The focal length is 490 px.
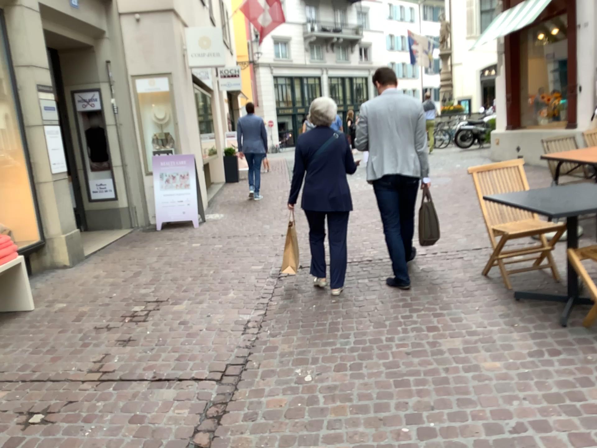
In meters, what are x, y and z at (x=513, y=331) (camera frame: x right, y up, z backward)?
(1.36, -0.67, -3.07)

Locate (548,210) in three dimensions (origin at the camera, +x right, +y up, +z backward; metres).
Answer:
(1.44, 0.08, -2.79)

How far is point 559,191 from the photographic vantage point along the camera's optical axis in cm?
303

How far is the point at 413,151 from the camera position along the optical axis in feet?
12.6

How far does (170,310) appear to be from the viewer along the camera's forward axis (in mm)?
4109

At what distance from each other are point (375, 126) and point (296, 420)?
2313mm

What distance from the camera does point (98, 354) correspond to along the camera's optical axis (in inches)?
133

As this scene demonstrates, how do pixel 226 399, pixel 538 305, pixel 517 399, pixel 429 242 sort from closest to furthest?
pixel 517 399 < pixel 226 399 < pixel 538 305 < pixel 429 242

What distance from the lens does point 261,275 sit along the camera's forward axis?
4.86 m

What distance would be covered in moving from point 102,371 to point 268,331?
1127 mm

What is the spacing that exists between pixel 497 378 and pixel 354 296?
5.08 ft

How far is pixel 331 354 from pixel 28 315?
8.84 ft

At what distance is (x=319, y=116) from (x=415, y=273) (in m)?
1.63

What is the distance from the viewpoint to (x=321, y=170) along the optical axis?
385cm

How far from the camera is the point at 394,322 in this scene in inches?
135

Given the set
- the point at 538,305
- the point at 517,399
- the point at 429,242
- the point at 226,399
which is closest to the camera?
the point at 517,399

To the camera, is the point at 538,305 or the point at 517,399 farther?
the point at 538,305

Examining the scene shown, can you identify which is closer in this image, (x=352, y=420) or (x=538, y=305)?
(x=352, y=420)

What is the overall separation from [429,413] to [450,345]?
0.70 meters

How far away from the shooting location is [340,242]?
13.3ft

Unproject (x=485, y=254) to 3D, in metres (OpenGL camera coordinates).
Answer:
(1.77, -0.28, -4.57)

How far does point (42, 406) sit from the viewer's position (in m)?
2.81
